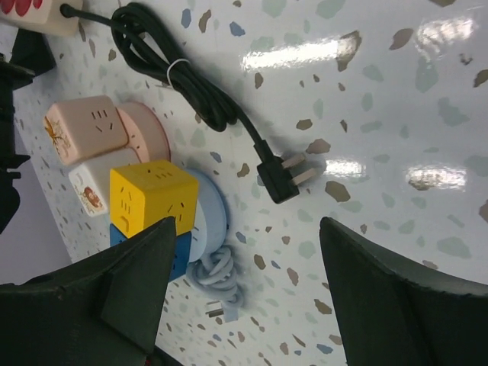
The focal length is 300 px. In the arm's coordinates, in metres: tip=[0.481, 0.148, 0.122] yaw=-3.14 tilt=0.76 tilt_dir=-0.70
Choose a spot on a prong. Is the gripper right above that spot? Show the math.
Prong: pixel (299, 158)
Spot straight below the gripper: (333, 164)
Error right in the image ≈ -0.024 m
Error up in the image ≈ 0.003 m
Image right, in the arm's axes = (cos(yaw), sin(yaw)) = (cos(-3.14), sin(-3.14)) = (-1.000, -0.002)
Image up, in the arm's axes = (-sin(yaw), cos(yaw)) = (0.002, -1.000)
Move = error right × image right + error up × image up = -0.024 × (-1.000, -0.002) + 0.003 × (0.002, -1.000) = (0.024, -0.003) m
Target = tip + move = (0.481, 0.148) + (0.024, -0.003) = (0.505, 0.145) m
Distance to move = √(0.024² + (-0.003)²) = 0.024 m
Lined up (within 0.02 m)? 0.024 ≥ 0.02, so no
